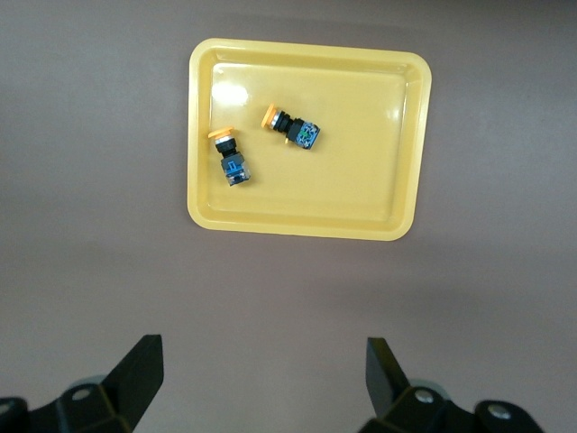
Point the gripper at the yellow tray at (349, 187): going by the camera picture, up or down? Tell me briefly.
Answer: Move the hand up.
Compute the lateral displacement of the yellow tray from the center of the fingertips. Give it in centimeters. Tell me briefly.
Answer: Estimate: 10.4 cm to the right.
